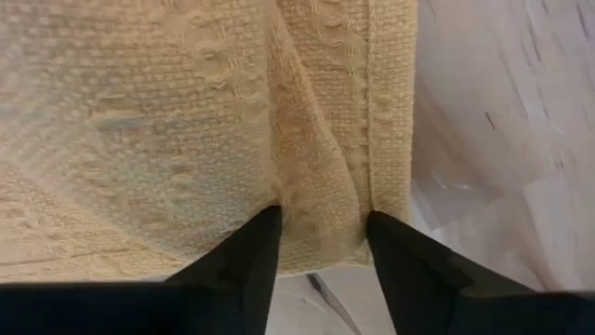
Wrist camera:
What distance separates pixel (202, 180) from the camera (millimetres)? 99 mm or so.
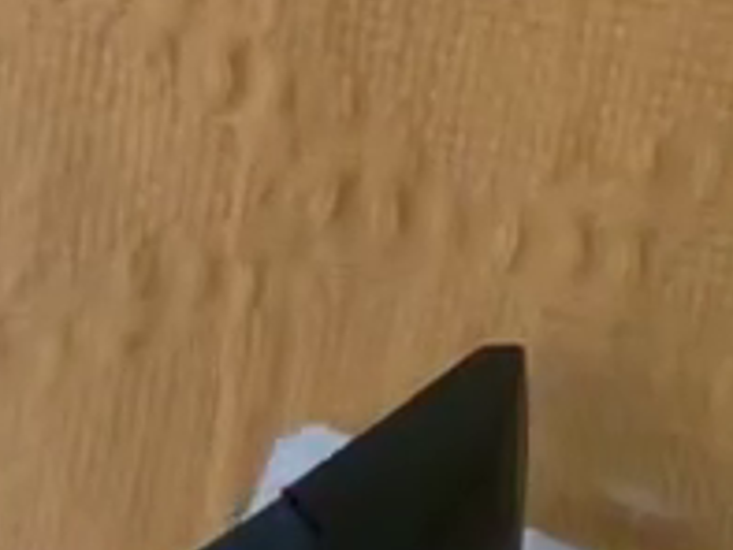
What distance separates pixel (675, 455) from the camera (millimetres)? 111 mm or so.
